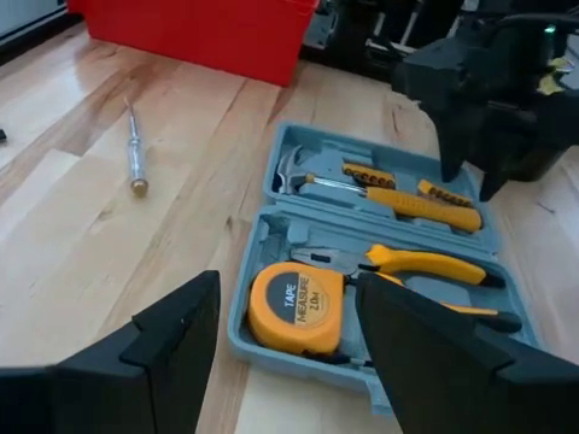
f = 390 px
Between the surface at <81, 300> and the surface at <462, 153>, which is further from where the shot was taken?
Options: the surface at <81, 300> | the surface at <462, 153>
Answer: the surface at <462, 153>
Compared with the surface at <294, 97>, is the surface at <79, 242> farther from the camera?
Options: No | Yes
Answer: No
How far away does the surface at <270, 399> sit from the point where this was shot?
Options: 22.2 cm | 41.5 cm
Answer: 22.2 cm
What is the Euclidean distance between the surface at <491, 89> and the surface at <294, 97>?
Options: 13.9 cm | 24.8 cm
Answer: 24.8 cm
